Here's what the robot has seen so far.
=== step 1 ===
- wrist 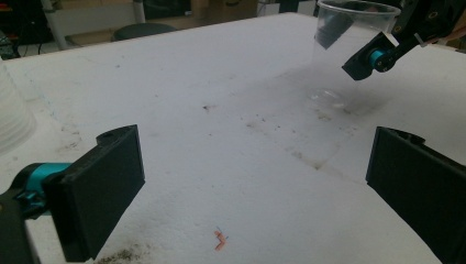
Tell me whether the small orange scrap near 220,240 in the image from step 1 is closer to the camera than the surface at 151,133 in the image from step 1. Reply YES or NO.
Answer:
YES
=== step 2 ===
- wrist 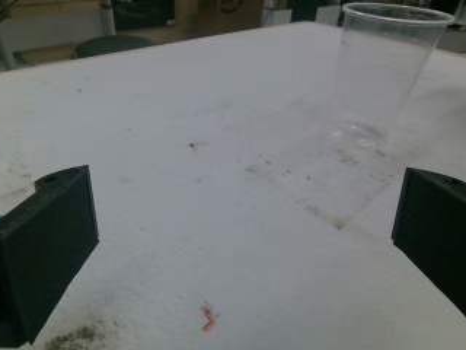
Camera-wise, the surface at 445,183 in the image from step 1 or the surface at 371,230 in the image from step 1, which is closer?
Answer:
the surface at 445,183 in the image from step 1
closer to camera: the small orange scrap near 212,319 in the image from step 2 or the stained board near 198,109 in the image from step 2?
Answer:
the small orange scrap
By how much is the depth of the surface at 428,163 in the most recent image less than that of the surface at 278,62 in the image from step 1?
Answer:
0.105 m
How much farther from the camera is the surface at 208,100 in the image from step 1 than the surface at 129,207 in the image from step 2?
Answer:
0.070 m
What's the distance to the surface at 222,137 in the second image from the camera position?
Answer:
0.254 m
